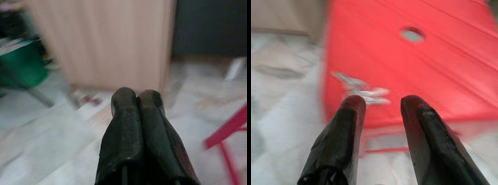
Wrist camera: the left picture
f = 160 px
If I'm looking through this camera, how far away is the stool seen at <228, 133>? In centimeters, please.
Roughly 52 centimeters from the viewpoint.
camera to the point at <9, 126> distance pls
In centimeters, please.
It's 85 centimeters away.
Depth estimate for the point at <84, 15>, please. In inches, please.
Estimated at 23 inches.
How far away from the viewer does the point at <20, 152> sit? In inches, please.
Somewhere near 30 inches.
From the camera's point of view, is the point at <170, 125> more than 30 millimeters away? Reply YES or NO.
YES
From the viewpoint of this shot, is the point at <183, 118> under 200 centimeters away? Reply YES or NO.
YES
